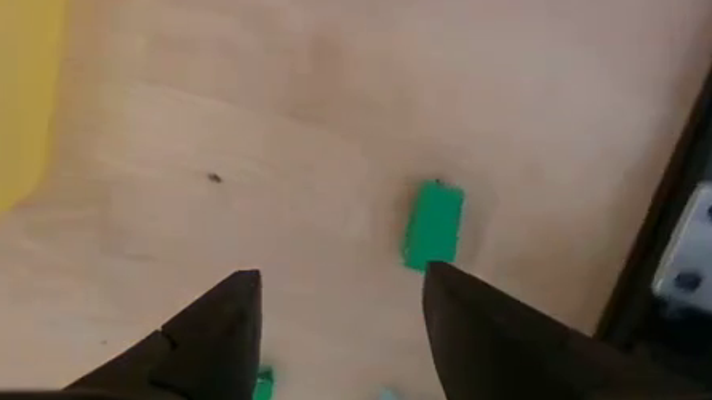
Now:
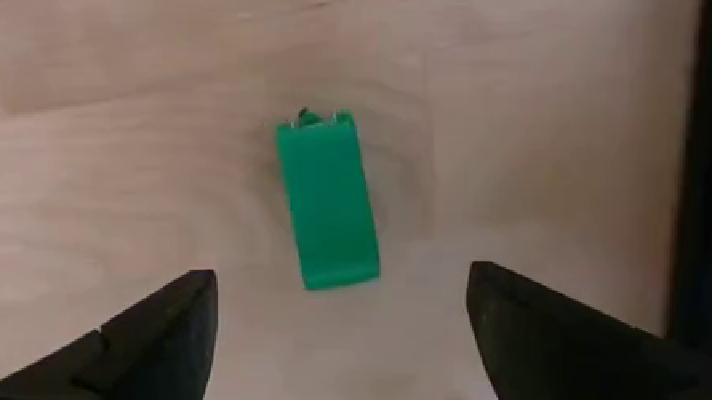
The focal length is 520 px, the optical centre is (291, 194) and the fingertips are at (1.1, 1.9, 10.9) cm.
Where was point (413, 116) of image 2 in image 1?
[491, 205]
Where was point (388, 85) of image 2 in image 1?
[485, 184]
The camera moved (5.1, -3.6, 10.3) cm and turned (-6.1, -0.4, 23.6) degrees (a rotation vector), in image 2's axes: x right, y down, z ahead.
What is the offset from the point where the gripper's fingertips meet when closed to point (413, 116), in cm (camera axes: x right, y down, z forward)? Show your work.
Match in image 1: (491, 205)
Lens distortion: small
Corrected for the turn = (491, 205) rotated by (6.1, 0.4, -23.6) degrees = (474, 68)
Disparity in x = 474 − 413 = 61 px
Pixels from centre = 474 − 291 = 183 px
Depth = (focal length × move right − pixels from centre × move ahead) / disparity = (520 × 5.1 − 183 × 10.3) / 61 = (2652 − 1884.9) / 61 = 767.1 / 61 = 12.6 cm
Right of the camera = (x − centre x) × depth / focal length = (413 − 291) × 12.6 / 520 = 3.0 cm
Down from the camera = (y − centre y) × depth / focal length = (116 − 194) × 12.6 / 520 = -1.9 cm
From the fingertips = (right, down, depth) − fingertips = (3.0, -1.9, 12.6) − (1.1, 1.9, 10.9) = (1.9, -3.8, 1.7) cm
Between the fingers? no
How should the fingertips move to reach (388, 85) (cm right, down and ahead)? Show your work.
Match in image 1: (485, 184)
Lens distortion: small
Corrected for the turn = (485, 184) rotated by (6.1, 0.4, -23.6) degrees = (460, 50)
Disparity in x = 460 − 388 = 72 px
Pixels from centre = 460 − 291 = 169 px
Depth = (focal length × move right − pixels from centre × move ahead) / disparity = (520 × 5.1 − 169 × 10.3) / 72 = (2652 − 1740.7) / 72 = 911.3 / 72 = 12.7 cm
Right of the camera = (x − centre x) × depth / focal length = (388 − 291) × 12.7 / 520 = 2.4 cm
Down from the camera = (y − centre y) × depth / focal length = (85 − 194) × 12.7 / 520 = -2.7 cm
From the fingertips = (right, down, depth) − fingertips = (2.4, -2.7, 12.7) − (1.1, 1.9, 10.9) = (1.3, -4.6, 1.8) cm
Between the fingers? no
